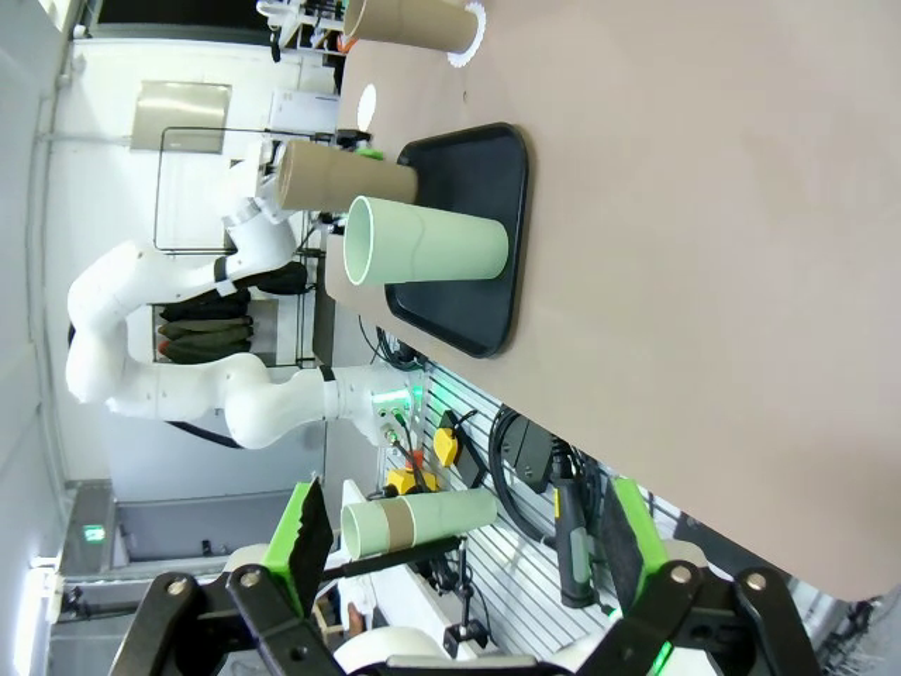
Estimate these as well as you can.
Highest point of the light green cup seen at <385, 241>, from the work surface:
16.0cm.
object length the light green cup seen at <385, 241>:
17.3cm.
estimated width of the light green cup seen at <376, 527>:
7.3cm.
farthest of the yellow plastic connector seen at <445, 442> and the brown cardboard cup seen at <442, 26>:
The yellow plastic connector.
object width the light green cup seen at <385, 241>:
7.3cm.
